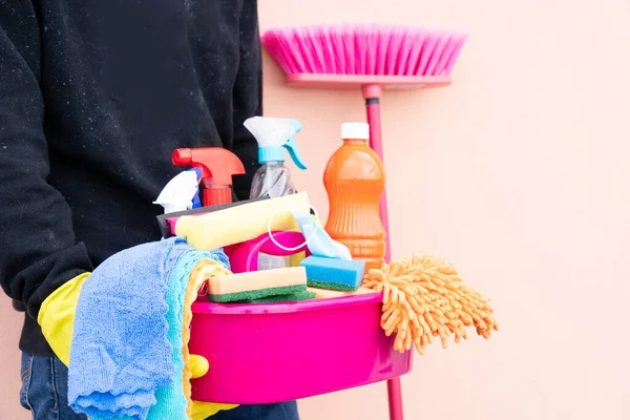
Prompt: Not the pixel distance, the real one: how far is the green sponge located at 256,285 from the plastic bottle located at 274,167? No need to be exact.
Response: 1 foot

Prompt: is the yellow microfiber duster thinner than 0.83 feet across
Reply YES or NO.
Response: YES

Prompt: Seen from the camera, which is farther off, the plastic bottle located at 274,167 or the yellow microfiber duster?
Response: The plastic bottle

